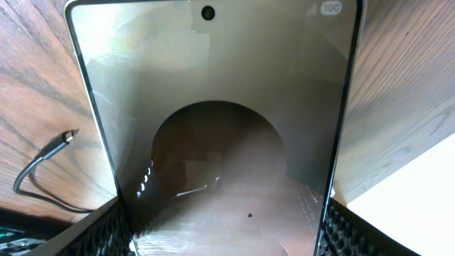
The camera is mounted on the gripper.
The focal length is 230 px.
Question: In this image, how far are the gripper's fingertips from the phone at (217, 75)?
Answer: 5.7 centimetres

